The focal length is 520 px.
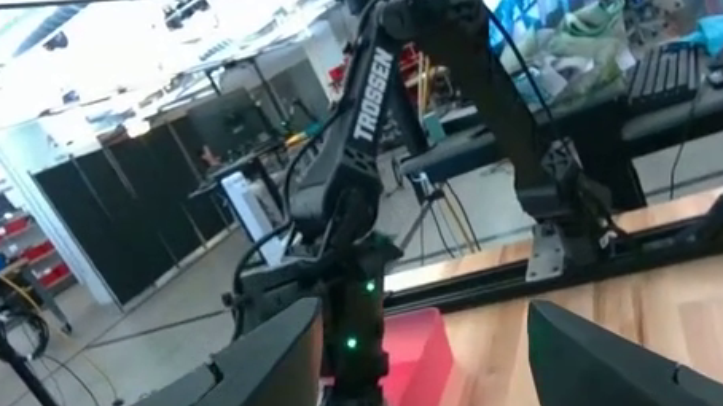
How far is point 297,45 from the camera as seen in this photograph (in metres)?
5.306

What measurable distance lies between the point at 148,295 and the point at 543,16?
15.885 feet

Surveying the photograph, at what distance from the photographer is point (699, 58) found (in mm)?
1018

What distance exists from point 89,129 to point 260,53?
1.796 metres

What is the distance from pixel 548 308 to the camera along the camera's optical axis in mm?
97

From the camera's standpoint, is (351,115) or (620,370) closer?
(620,370)

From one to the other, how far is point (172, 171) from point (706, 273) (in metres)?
5.340

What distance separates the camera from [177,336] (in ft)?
12.419

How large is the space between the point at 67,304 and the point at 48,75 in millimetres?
2156

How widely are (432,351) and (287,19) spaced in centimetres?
535.8

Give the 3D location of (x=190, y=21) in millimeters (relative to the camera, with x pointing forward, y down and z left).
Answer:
(5282, -1805, 1704)

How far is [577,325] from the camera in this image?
8.8cm

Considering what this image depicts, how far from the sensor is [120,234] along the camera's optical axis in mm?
5052

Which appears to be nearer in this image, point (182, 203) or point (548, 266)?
point (548, 266)

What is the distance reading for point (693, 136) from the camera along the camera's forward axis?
0.848 metres

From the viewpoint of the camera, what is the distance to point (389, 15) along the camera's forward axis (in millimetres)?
484

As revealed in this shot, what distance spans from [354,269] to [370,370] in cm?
10.3

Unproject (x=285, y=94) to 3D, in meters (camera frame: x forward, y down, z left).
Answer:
(5.048, -1.035, 0.723)

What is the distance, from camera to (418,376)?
0.542 metres

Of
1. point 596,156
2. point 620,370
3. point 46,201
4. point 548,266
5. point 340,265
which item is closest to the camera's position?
point 620,370

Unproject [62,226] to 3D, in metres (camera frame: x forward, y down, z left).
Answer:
(4.809, 0.225, 2.750)

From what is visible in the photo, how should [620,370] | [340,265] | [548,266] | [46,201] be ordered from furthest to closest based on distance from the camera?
[46,201] > [548,266] > [340,265] > [620,370]

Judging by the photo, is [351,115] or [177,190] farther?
[177,190]
